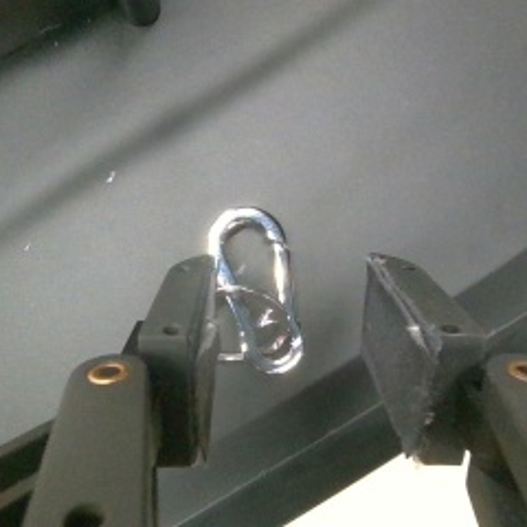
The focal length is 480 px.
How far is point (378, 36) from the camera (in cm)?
14.7
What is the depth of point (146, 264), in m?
0.144
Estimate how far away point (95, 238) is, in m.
0.144
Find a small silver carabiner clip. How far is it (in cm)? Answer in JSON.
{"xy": [273, 361], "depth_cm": 14.3}
